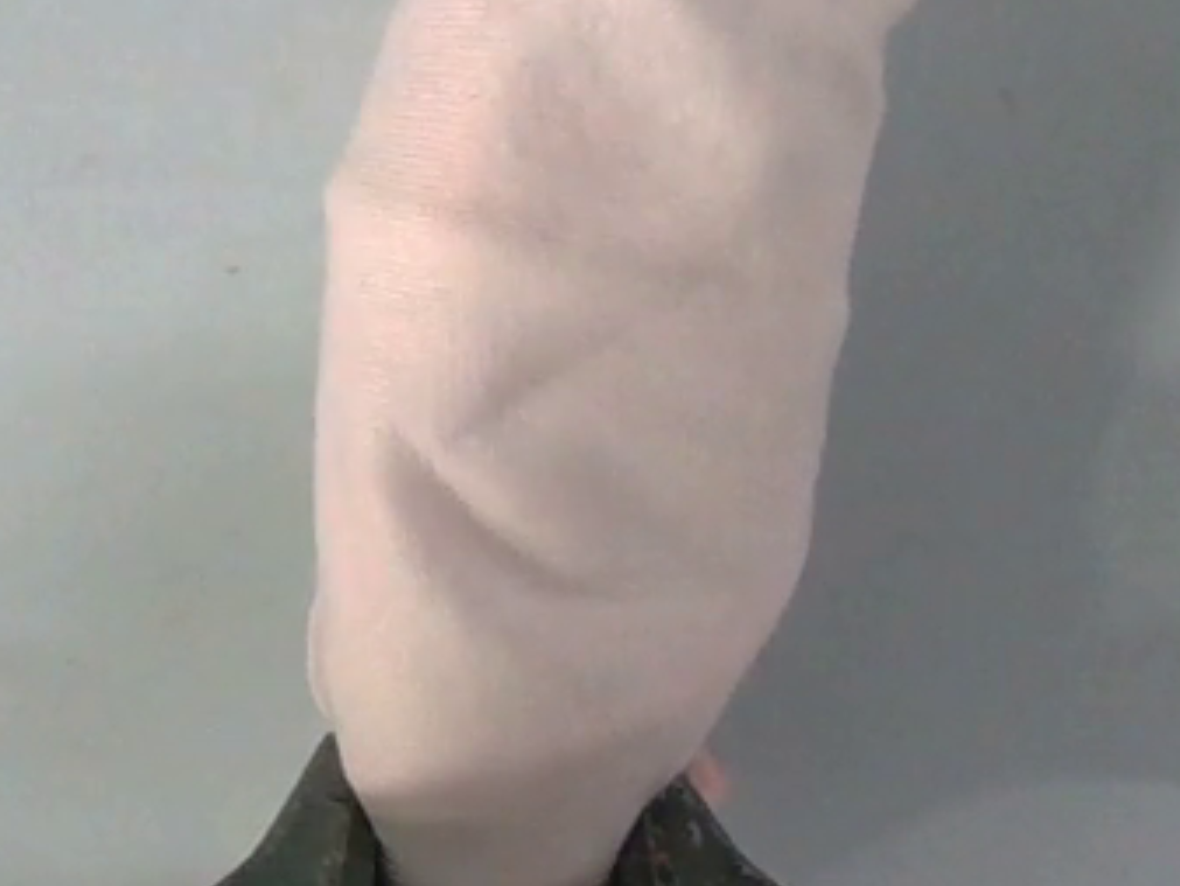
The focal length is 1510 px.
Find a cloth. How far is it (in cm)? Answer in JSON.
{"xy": [607, 155], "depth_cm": 9.6}
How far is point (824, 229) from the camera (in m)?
0.100
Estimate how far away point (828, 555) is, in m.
0.140
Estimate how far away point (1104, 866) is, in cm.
14.5
